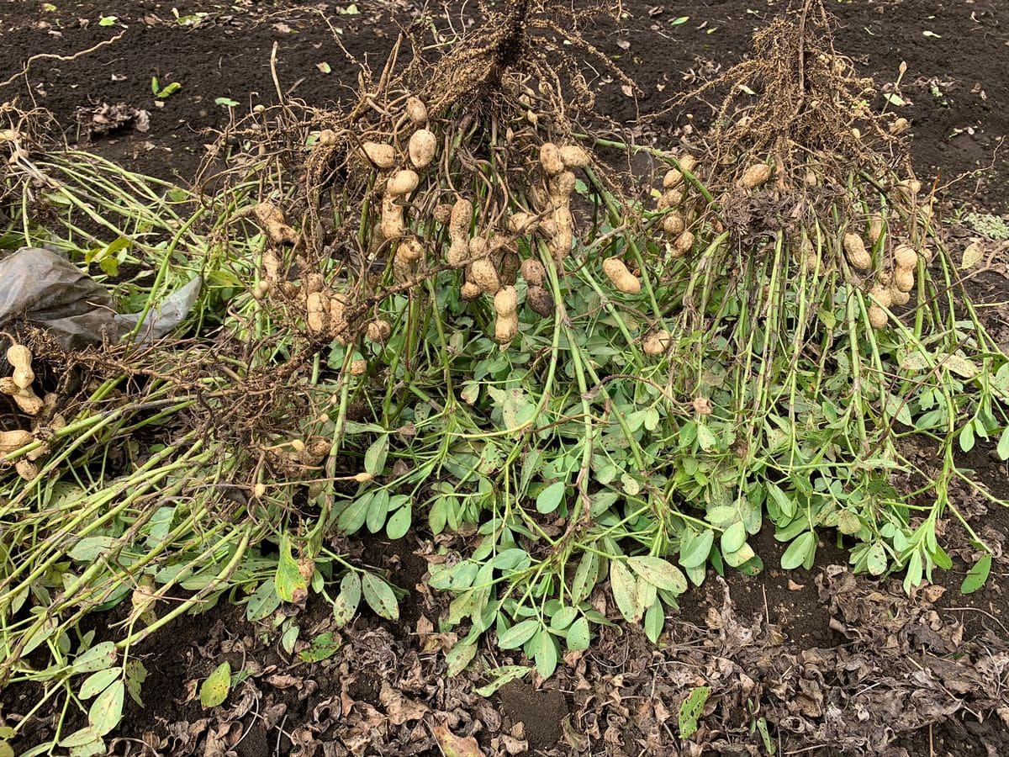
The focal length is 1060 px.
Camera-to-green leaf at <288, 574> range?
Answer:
84.7cm
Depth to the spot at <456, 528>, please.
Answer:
93.5cm
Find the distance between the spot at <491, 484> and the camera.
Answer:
92.2cm
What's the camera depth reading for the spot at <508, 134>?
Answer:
87.8cm
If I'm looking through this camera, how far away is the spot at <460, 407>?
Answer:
97.1cm
